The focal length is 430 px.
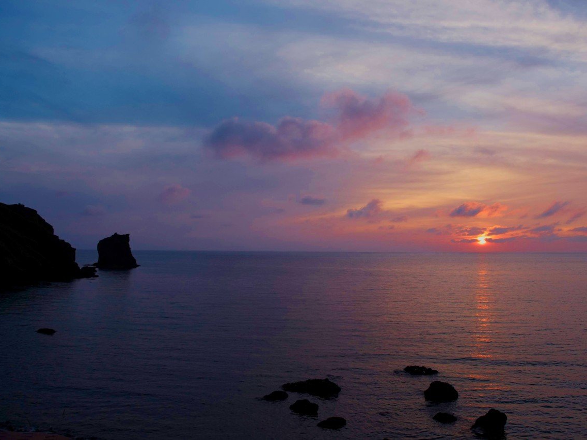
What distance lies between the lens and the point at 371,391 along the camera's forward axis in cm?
2643

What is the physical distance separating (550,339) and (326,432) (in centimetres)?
3109

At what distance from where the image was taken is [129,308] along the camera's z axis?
2402 inches

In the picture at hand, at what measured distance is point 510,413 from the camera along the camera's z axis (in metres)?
23.6

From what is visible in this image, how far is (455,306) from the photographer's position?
66181 mm

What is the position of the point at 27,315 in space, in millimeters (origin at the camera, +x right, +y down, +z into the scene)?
(-30690, 11079, 50842)

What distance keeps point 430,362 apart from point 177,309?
3802 cm

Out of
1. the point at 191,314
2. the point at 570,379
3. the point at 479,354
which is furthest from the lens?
the point at 191,314

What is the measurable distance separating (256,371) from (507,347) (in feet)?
76.6

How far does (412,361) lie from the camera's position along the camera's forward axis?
33499mm

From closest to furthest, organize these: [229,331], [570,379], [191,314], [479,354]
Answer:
1. [570,379]
2. [479,354]
3. [229,331]
4. [191,314]

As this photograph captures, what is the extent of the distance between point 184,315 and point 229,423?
33.8 m

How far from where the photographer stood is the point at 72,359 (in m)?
32.9

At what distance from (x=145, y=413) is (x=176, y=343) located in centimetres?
1571

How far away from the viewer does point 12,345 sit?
36192mm

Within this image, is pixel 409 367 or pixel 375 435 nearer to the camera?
pixel 375 435

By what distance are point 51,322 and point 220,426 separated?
34.1m

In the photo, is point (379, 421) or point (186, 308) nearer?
point (379, 421)

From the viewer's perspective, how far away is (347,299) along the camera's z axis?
74.2 metres

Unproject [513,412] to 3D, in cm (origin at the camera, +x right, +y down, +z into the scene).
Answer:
(1226, 1075, 2361)

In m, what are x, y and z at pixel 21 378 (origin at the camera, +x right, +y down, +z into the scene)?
(-17.38, 10.19, 28.14)

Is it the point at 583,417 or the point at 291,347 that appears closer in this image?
the point at 583,417

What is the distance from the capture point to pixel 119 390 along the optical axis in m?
26.6
